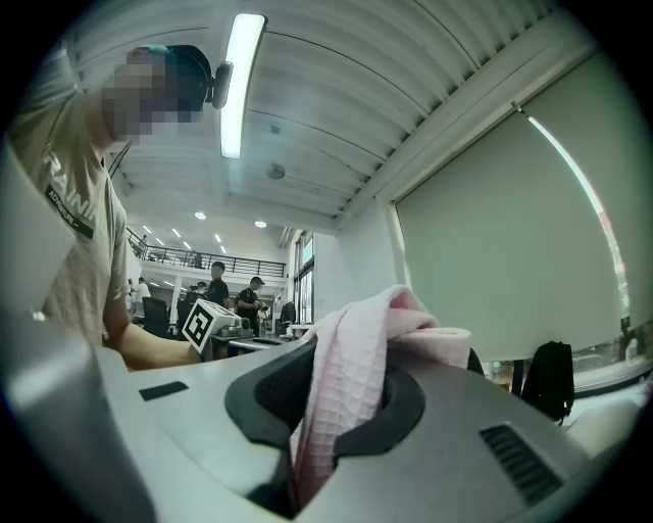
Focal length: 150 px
Query: how far is the spot at (348, 133) from the spot at (252, 191) in real life
[meters]
Result: 1.55 meters
Query: Ranking the spot at (348, 133) and the spot at (368, 216) by distance from the camera, which comes out farther?
Result: The spot at (368, 216)
Query: How far does the camera sit from the spot at (428, 229) (meters)?
Result: 1.40 meters
Query: Let me know the depth of the spot at (383, 202). [meters]
Result: 1.80 meters
Query: How far back from the lens is the spot at (368, 254) (meters)?
Result: 1.93 meters
